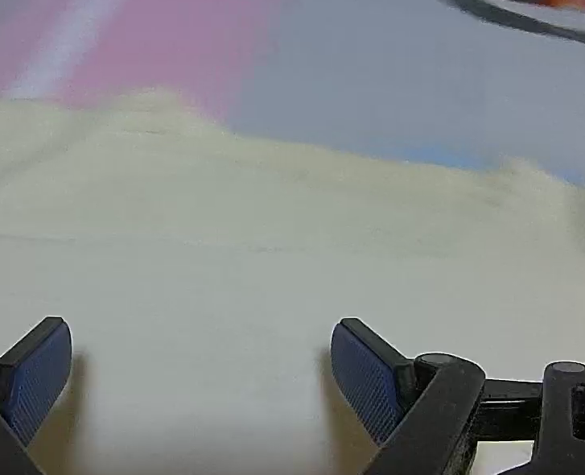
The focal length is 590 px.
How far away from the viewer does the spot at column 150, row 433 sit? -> Roughly 16.7 centimetres.
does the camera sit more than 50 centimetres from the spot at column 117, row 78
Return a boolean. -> false
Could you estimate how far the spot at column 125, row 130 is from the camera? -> I'd say 24.4 centimetres.
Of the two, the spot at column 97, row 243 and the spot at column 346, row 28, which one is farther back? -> It's the spot at column 346, row 28.
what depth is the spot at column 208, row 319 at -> I'd estimate 19.3 centimetres.
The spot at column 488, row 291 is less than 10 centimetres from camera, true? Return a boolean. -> false
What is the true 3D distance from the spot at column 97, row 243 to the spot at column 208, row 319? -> About 5.3 centimetres apart.
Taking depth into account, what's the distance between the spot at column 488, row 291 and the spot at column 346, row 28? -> It comes to 18.2 centimetres.
